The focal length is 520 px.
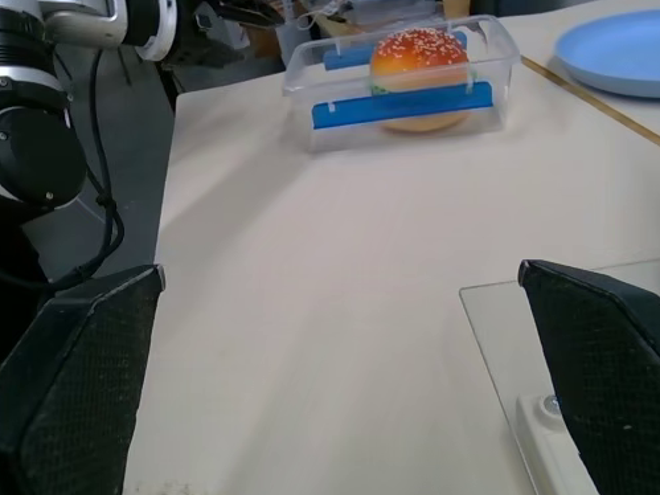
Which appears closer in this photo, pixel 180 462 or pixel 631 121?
pixel 180 462

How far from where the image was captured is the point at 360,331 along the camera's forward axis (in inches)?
11.38

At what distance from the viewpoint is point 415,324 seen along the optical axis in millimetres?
285

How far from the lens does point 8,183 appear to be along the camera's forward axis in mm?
292

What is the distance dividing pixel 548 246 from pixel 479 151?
13.4 centimetres

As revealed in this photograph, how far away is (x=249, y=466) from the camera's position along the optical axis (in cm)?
23.5

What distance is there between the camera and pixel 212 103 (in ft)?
2.030

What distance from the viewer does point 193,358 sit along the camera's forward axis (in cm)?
29.5

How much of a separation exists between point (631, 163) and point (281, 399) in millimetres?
292

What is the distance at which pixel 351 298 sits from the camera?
1.022 ft

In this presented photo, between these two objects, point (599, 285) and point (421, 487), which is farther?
point (421, 487)

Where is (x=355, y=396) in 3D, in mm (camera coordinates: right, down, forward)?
(12, 72, 255)

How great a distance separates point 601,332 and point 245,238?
0.324m

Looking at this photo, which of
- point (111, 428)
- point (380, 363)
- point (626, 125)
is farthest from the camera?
point (626, 125)

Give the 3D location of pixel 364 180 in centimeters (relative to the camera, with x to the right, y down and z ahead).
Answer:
(2.7, -5.4, 42.0)

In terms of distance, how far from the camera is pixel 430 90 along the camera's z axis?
41.7 centimetres

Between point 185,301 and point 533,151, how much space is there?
28.3 centimetres

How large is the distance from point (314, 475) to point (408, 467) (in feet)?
0.132

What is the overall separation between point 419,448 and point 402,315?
82mm

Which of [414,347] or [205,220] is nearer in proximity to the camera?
[414,347]

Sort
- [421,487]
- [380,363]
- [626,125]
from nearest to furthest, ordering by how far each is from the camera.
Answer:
[421,487] < [380,363] < [626,125]

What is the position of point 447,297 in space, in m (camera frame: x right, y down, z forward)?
(0.067, 0.028, 0.298)

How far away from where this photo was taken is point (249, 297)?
0.330 meters
